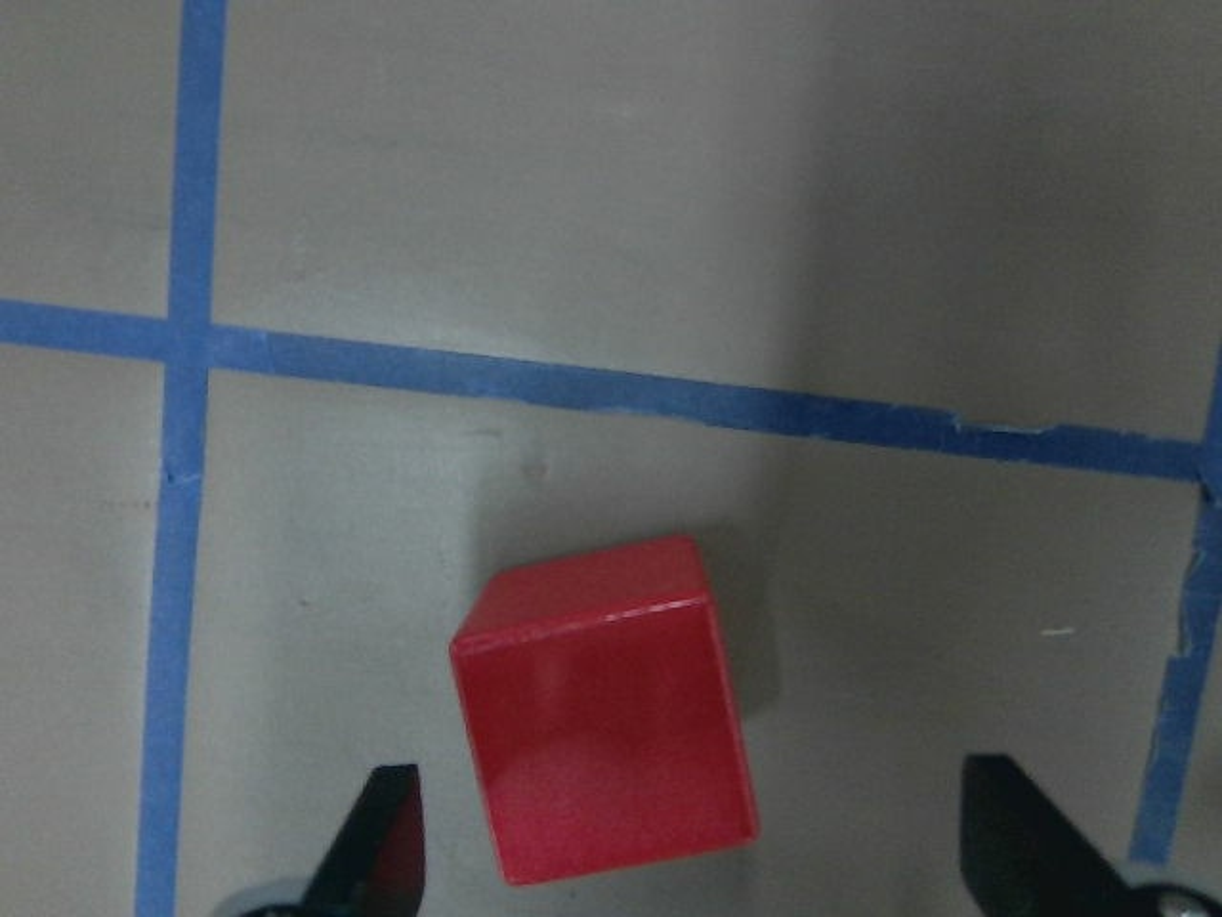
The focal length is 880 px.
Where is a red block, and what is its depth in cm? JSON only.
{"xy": [587, 658], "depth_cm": 16.0}
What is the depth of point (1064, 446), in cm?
19.9
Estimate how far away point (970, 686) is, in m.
0.207
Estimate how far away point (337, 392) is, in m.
0.201
